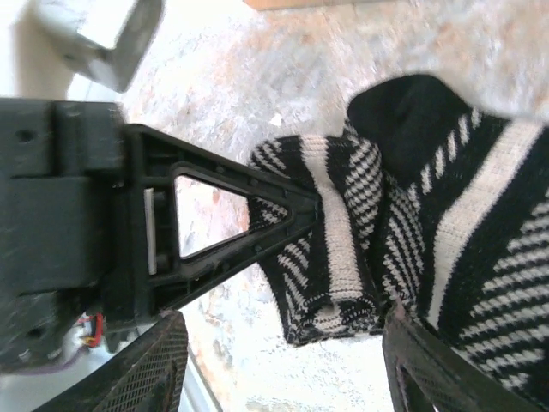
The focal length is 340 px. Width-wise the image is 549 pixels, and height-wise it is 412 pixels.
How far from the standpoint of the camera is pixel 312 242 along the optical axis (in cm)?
13.1

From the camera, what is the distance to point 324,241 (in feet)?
0.412

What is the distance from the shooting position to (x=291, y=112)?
8.27 inches

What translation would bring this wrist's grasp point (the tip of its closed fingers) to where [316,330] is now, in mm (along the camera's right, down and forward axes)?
(11, 7, 18)

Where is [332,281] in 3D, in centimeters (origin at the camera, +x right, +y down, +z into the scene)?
(1.8, 2.5, 11.0)

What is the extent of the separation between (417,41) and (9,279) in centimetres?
17.6

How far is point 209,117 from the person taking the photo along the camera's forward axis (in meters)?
0.287

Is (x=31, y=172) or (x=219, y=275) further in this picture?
(x=219, y=275)

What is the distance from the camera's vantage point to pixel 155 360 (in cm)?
7.6

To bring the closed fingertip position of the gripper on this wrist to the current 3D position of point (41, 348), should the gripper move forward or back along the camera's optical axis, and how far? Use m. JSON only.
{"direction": "back", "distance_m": 0.018}

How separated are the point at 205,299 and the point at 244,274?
45mm

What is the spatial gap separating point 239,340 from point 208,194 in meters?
0.112

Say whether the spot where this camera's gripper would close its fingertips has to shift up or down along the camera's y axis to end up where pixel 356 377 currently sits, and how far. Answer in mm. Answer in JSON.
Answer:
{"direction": "down", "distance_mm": 37}

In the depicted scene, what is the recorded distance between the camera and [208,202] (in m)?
0.256

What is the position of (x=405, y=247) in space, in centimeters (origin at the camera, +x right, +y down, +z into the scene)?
(4.7, 1.5, 12.4)

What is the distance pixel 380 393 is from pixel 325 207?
7.7 cm

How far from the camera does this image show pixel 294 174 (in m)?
0.138

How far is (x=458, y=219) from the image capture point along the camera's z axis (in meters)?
0.114

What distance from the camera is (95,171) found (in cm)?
8.7

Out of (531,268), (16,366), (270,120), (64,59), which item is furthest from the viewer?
(270,120)

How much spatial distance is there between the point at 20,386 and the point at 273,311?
0.412 metres

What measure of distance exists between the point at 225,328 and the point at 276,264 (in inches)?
3.49

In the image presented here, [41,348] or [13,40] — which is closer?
[41,348]

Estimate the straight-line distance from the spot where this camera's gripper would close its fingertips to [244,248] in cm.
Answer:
4.1

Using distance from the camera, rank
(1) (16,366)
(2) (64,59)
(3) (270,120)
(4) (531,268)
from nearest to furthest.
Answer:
(1) (16,366), (4) (531,268), (2) (64,59), (3) (270,120)

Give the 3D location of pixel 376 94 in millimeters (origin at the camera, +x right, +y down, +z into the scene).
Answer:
(43, -49, 146)

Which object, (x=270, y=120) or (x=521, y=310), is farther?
(x=270, y=120)
